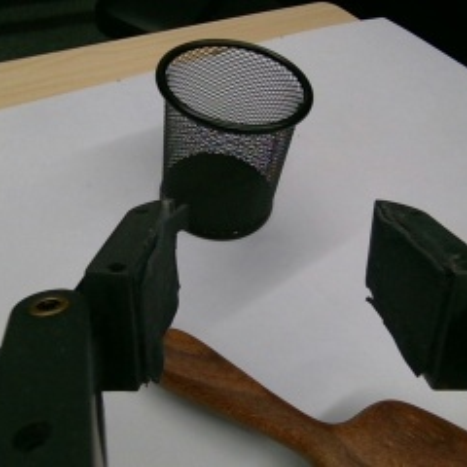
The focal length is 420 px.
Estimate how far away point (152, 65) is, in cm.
44.1
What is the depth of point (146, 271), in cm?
8.0
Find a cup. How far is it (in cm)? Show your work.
Location: (236, 92)
Edges: (234, 41), (234, 238)
Size in the image = 238 - 41 = 197 px
True size ≈ 12.6 cm
Depth = focal length · true size / size in the image = 420 · 12.6 / 197 = 26.9 cm
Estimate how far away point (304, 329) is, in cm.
26.0
